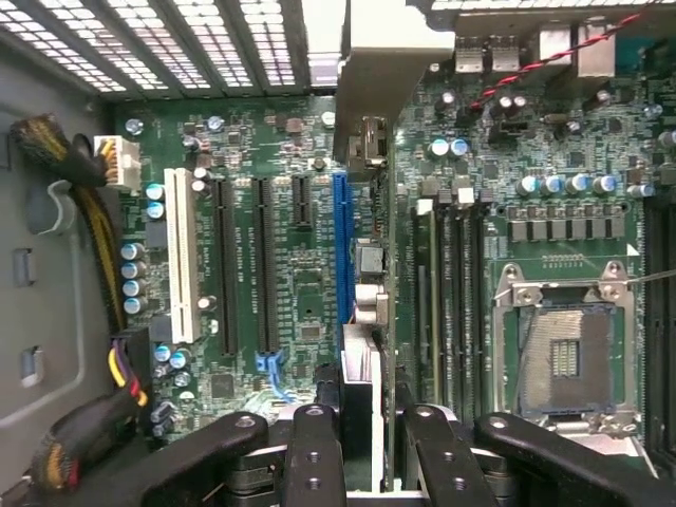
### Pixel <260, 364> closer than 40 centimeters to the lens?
Yes.

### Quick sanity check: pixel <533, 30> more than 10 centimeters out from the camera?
Yes.

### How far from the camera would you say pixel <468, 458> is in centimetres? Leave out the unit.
8.7

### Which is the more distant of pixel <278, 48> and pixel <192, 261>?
pixel <192, 261>

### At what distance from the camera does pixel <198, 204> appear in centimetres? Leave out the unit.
21.4

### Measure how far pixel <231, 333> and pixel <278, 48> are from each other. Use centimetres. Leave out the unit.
13.5

